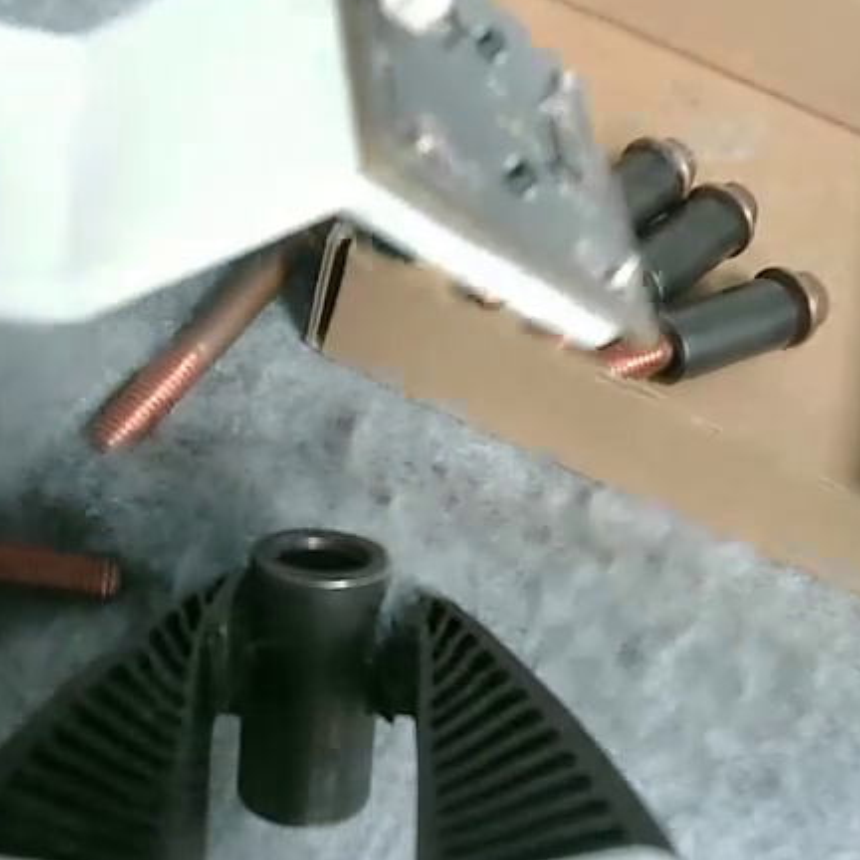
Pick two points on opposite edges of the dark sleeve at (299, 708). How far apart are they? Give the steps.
Actual size ≈ 3.8 cm
Edge pixels: (287, 825), (319, 528)
Size in the image = √((319 - 287)² + (825 - 528)²) = 299 px
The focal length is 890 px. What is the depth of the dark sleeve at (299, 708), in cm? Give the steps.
Distance = focal length × actual size / size in the image = 890 × 3.8 / 299 = 11.3 cm
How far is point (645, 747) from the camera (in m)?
0.174
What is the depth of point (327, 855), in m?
0.154
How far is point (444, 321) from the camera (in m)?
0.173
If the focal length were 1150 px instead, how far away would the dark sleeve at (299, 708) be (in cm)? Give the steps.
Distance = focal length × actual size / size in the image = 1150 × 3.8 / 299 = 14.6 cm
